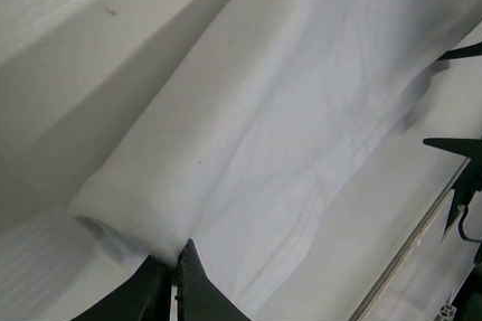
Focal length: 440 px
What about the white fabric at column 293, row 85, within 9 centimetres of the jaw tips?
no
